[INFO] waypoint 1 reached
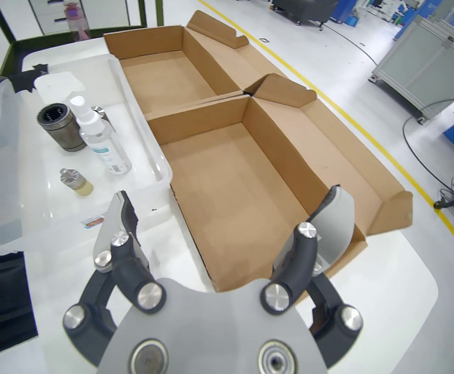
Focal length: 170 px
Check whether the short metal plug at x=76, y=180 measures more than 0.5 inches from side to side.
Yes.

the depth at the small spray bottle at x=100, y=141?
Around 8.9 inches.

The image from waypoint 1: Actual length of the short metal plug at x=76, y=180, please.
About 2.2 inches, I think.

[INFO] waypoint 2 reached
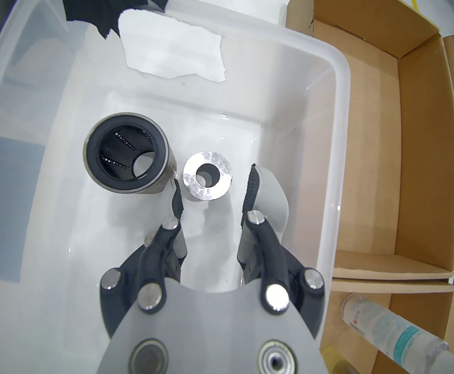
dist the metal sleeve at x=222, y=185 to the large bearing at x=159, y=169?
1.9 inches or so.

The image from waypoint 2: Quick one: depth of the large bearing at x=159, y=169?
About 4.2 inches.

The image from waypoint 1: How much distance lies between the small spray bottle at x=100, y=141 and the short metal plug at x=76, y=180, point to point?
Around 3.1 inches, point to point.

